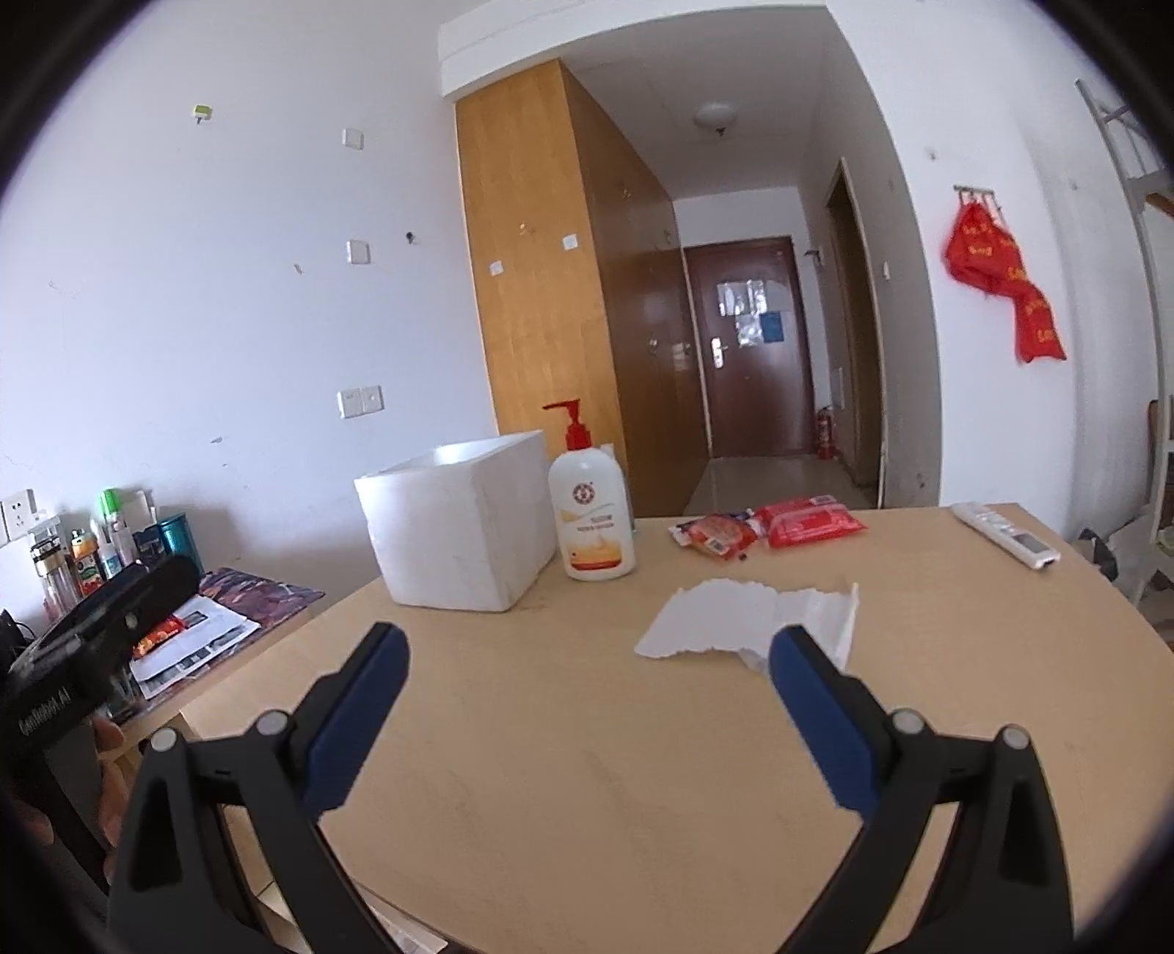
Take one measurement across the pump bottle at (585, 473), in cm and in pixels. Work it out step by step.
Real size ≈ 19.4 cm
Edge pixels: (572, 400), (604, 580)
Size in the image = √((604 − 572)² + (580 − 400)²) = 183 px
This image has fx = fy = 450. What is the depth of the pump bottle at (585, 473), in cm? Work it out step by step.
Depth = focal length × real size ÷ size in the image = 450 × 19.4 ÷ 183 = 47.7 cm
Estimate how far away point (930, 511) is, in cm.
48.0
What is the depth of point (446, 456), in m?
0.59
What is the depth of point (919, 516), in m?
0.47
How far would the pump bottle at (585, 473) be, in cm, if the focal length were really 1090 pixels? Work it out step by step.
Depth = focal length × real size ÷ size in the image = 1090 × 19.4 ÷ 183 = 115.6 cm
